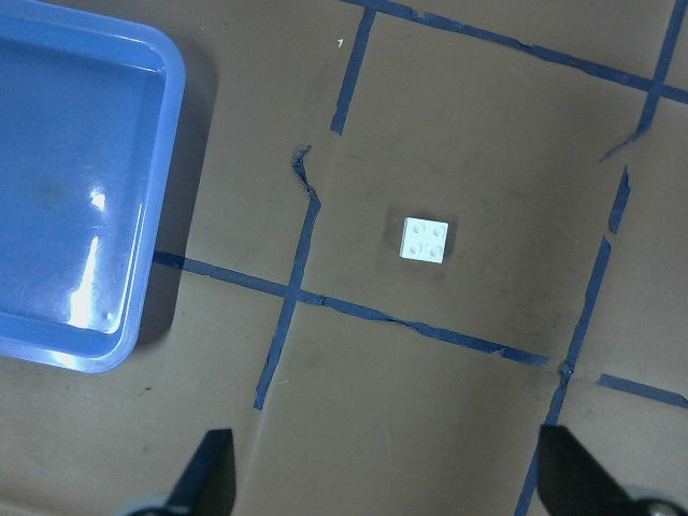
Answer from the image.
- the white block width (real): 3.3cm.
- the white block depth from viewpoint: 38.2cm.
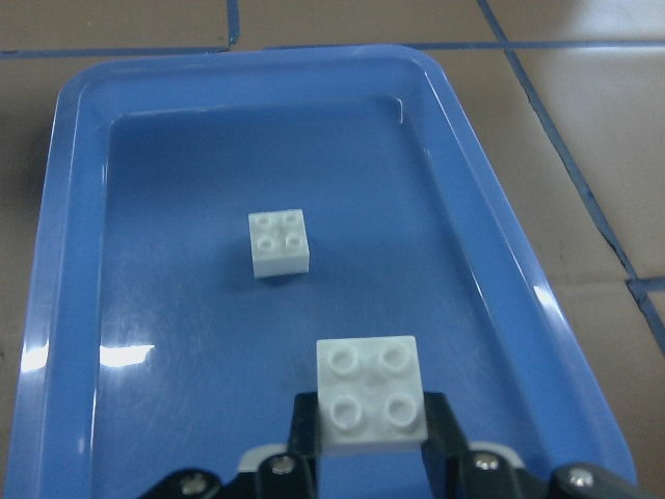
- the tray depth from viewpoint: 24.8cm.
